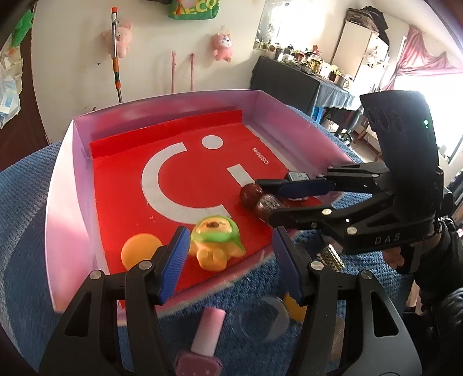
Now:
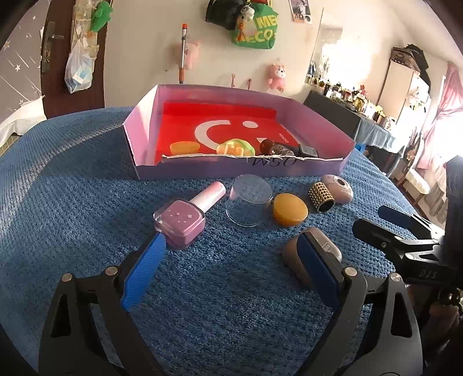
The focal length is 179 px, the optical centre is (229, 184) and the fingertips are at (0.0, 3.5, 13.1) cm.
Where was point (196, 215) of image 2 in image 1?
[214, 367]
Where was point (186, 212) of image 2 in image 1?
[201, 369]
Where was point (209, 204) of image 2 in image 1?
[216, 342]
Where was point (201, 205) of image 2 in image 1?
[210, 350]
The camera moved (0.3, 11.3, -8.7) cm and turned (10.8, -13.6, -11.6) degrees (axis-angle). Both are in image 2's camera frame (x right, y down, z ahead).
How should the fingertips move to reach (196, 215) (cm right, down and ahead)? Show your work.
In image 1: (214, 367)
Lens distortion: too large to triangulate
Depth ≈ 14.0 cm
Right of the camera = (x - centre x) * depth / focal length = (196 - 229) * 14.0 / 179 = -2.6 cm
Down from the camera = (y - centre y) * depth / focal length = (215 - 184) * 14.0 / 179 = 2.4 cm
From the fingertips = (right, down, depth) - fingertips = (-2.6, 2.4, 14.0) - (0.0, 3.5, 13.1) = (-2.6, -1.1, 0.9) cm
Would closing now pinch that exact spot? maybe
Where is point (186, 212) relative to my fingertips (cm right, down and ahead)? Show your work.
In image 1: (201, 369)
Lens distortion: too large to triangulate
Depth ≈ 14.0 cm
Right of the camera = (x - centre x) * depth / focal length = (186 - 229) * 14.0 / 179 = -3.4 cm
Down from the camera = (y - centre y) * depth / focal length = (212 - 184) * 14.0 / 179 = 2.2 cm
From the fingertips = (right, down, depth) - fingertips = (-3.4, 2.2, 14.0) - (0.0, 3.5, 13.1) = (-3.4, -1.3, 0.9) cm
Would closing now pinch that exact spot? maybe
